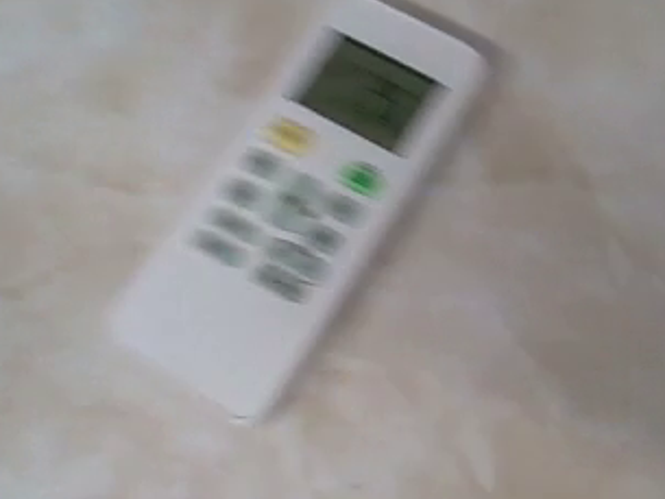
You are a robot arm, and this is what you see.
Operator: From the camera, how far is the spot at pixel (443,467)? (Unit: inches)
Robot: The spot at pixel (443,467) sits about 9.2 in away.
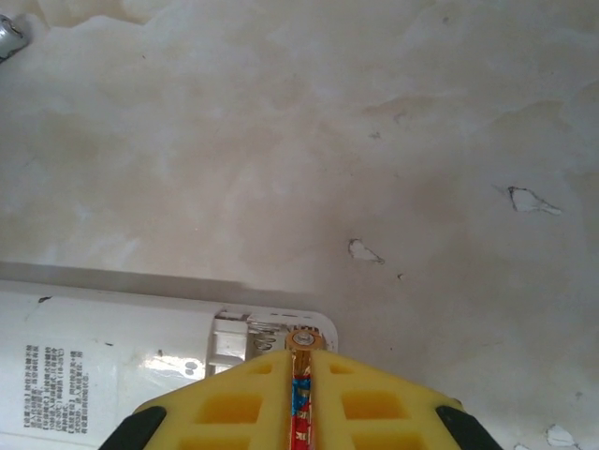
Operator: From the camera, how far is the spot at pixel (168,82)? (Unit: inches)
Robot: The spot at pixel (168,82) sits about 4.8 in away.
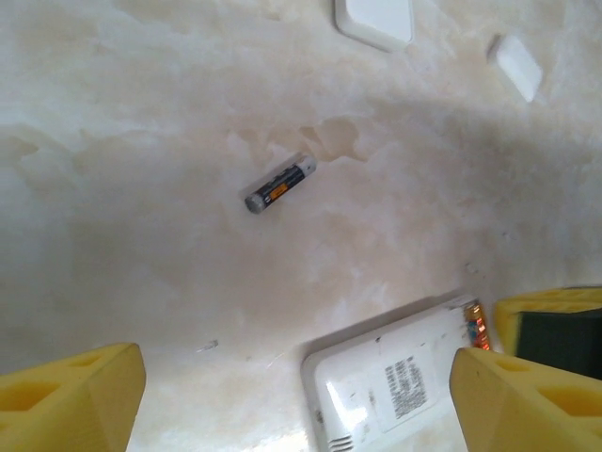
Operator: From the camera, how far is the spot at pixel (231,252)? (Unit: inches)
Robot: The spot at pixel (231,252) sits about 6.8 in away.
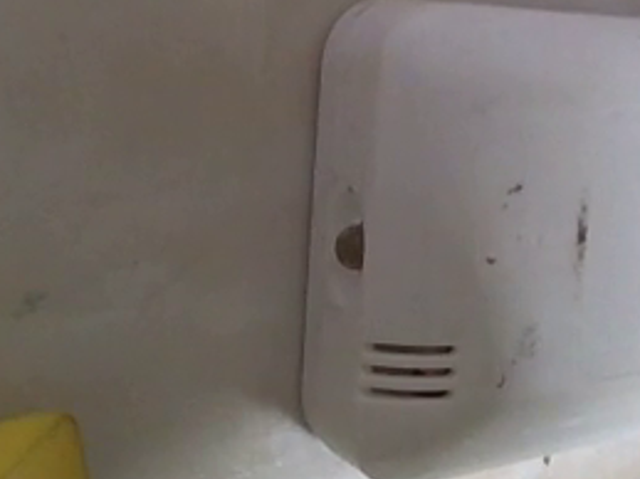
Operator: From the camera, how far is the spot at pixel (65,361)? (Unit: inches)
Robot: The spot at pixel (65,361) sits about 4.0 in away.
